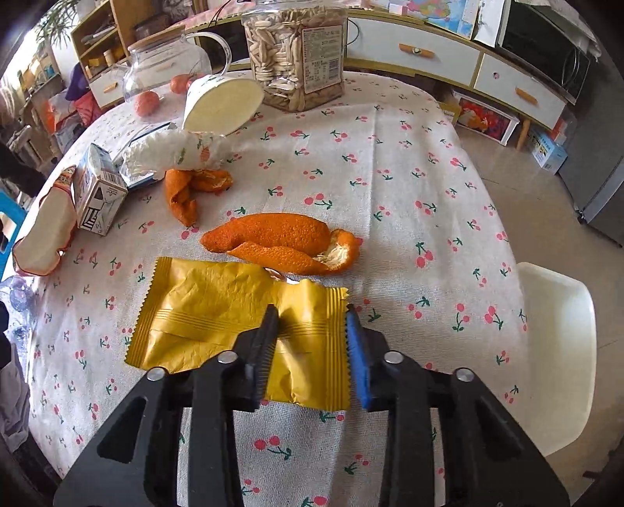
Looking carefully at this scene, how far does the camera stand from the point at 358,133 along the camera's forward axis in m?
0.202

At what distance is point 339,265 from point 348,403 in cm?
6.8

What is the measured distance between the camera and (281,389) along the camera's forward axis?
96 millimetres

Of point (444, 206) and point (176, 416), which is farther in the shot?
point (444, 206)

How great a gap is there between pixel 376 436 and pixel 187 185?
0.206 meters

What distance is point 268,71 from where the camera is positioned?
7.99 inches

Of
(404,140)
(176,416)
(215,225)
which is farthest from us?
(404,140)

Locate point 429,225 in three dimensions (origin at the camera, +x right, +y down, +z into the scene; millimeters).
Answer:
(82, -21, 154)

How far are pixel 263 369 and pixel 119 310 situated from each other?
13.1 centimetres

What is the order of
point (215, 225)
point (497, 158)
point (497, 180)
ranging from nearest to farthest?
point (215, 225)
point (497, 180)
point (497, 158)

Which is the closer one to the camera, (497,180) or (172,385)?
(172,385)

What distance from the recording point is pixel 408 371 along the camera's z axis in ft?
0.224

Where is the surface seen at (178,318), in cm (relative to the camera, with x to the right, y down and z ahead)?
(-7.3, 3.5, 11.4)

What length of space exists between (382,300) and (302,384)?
0.064 meters

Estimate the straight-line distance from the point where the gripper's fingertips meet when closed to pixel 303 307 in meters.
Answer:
0.023

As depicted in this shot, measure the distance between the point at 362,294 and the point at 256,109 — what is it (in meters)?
0.197

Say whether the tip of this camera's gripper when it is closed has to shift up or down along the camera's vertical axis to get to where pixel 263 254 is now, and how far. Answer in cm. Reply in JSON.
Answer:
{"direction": "up", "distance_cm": 3.7}

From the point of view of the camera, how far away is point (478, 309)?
0.127 metres

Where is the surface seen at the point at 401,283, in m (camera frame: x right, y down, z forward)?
(0.052, 0.017, 0.133)

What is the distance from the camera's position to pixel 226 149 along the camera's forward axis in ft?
0.579

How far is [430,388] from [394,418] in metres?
0.021

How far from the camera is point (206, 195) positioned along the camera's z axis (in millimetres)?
172

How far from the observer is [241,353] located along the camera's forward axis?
0.079 metres

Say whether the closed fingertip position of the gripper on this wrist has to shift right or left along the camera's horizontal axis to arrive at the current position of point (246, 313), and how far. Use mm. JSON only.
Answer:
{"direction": "left", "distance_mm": 36}

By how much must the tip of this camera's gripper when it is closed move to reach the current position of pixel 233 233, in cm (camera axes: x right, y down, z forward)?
(-4.7, -4.9, 0.5)

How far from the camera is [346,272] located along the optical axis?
137 millimetres

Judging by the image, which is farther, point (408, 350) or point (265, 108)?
point (265, 108)
